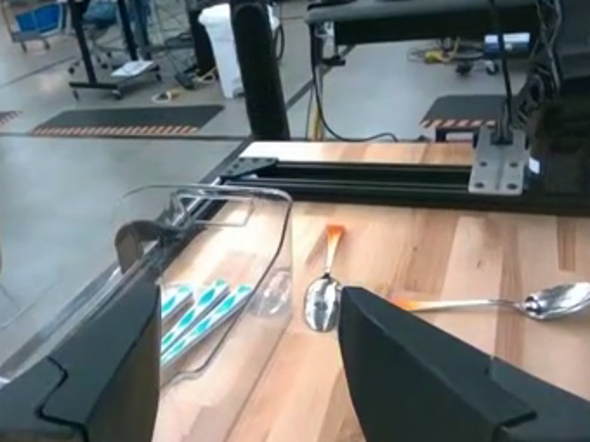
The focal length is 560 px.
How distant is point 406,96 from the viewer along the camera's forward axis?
364.4 cm

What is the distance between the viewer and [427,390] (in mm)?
78

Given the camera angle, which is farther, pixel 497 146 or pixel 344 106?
pixel 344 106

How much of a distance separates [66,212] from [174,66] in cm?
230.1

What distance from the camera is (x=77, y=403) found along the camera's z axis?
0.059 meters

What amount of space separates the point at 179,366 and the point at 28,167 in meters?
3.363

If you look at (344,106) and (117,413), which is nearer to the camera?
(117,413)

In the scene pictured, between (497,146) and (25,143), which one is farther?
(25,143)

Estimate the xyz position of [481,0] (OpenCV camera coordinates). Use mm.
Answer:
(272, -328, 883)

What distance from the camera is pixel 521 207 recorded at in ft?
2.003

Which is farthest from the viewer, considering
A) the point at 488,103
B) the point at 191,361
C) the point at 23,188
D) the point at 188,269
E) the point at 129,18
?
the point at 129,18

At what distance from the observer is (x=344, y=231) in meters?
0.617

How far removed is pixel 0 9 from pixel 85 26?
141.6 cm

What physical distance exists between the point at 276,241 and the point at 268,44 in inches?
54.67

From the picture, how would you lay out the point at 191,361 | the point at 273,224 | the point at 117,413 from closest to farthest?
the point at 117,413 → the point at 191,361 → the point at 273,224

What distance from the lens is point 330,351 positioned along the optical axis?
0.458m

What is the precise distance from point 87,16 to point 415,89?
284.7cm

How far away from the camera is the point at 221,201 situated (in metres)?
0.692

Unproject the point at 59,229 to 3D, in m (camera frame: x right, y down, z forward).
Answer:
(-1.141, 0.044, 2.591)

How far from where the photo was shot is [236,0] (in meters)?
1.782

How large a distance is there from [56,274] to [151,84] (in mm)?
2793

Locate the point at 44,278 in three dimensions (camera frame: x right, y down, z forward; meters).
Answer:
(-1.046, 0.242, 2.219)

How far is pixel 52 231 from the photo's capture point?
2.601 metres
